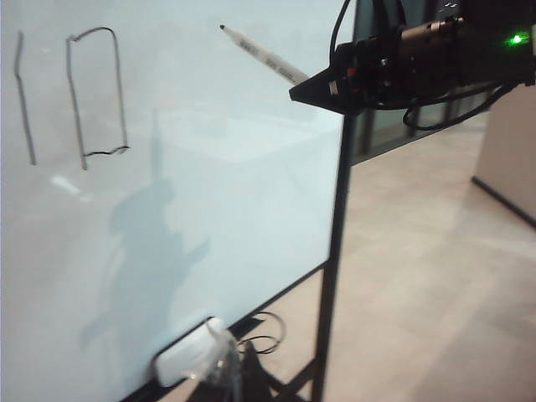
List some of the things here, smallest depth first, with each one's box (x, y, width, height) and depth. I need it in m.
- white whiteboard eraser: [153, 317, 72, 70], 0.607 m
- whiteboard: [2, 0, 340, 402], 0.615 m

